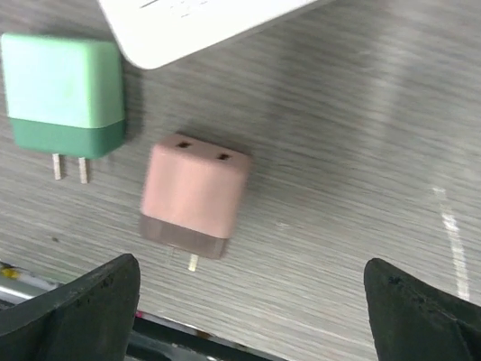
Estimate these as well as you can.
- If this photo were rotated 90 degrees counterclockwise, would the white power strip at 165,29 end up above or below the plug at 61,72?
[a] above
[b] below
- a
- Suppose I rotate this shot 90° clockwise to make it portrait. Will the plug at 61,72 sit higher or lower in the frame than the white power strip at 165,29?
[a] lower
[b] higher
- b
